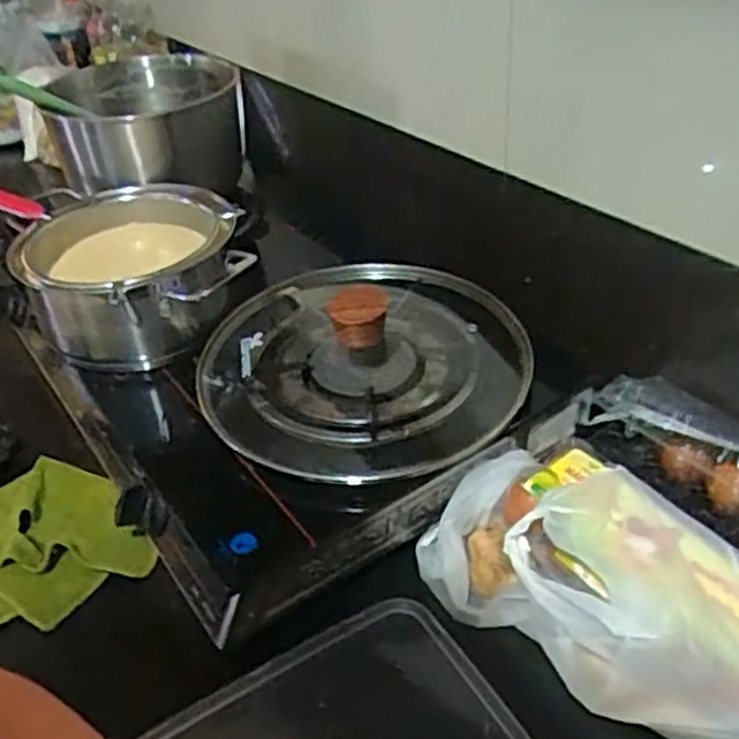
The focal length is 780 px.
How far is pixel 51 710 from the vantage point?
329mm

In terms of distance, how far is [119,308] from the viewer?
27.04 inches

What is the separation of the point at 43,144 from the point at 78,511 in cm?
95.8

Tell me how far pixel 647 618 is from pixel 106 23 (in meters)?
1.276

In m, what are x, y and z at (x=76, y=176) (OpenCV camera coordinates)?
(-0.328, -0.216, 0.877)

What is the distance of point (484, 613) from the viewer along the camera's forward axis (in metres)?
0.579

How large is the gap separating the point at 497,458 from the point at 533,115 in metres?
0.393

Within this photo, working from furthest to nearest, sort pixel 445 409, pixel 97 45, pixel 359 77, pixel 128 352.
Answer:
pixel 97 45 > pixel 359 77 > pixel 128 352 > pixel 445 409

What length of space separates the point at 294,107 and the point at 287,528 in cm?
69.5

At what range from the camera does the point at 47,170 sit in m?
1.433

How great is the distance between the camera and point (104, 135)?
845mm

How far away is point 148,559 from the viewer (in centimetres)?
64.1

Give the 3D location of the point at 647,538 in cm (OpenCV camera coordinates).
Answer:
(19.5, 11.9, 54.9)

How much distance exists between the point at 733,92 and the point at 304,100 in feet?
1.676

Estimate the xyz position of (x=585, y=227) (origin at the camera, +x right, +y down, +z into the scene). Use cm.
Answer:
(19.6, -12.9, 71.4)

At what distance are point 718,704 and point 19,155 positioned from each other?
56.95 inches

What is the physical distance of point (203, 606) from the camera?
0.572 m

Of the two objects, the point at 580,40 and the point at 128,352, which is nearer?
the point at 580,40

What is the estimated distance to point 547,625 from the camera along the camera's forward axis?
542 millimetres

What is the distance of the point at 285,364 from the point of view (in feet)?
2.223

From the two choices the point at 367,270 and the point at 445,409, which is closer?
the point at 445,409

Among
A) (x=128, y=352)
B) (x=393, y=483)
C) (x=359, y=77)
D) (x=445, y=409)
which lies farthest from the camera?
(x=359, y=77)

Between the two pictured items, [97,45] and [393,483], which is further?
[97,45]
